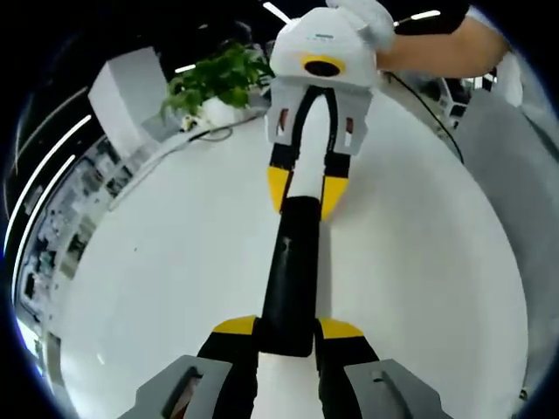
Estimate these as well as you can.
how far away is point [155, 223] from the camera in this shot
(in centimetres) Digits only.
31
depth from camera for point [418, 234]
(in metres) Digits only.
0.16
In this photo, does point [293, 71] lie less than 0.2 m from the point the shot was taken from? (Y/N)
Y
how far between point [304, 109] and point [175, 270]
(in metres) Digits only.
0.25
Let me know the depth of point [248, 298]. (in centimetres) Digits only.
17
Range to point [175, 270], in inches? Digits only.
8
